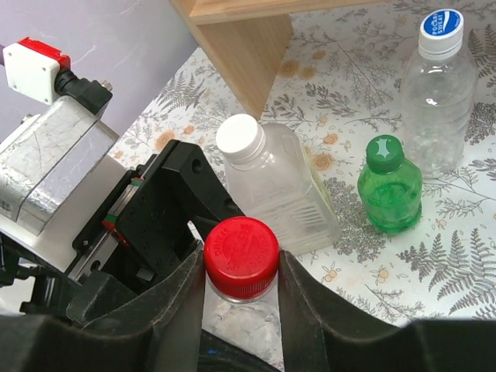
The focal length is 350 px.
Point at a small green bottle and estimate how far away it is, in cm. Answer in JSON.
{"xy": [391, 194], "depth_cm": 33.3}
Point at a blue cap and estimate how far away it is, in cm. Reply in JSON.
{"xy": [440, 26], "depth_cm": 26.1}
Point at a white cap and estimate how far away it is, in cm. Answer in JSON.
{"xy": [240, 137], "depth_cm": 28.4}
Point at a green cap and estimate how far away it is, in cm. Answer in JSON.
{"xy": [383, 151], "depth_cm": 29.8}
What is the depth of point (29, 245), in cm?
13.9
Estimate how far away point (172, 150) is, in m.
0.185
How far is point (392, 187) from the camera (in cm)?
32.5
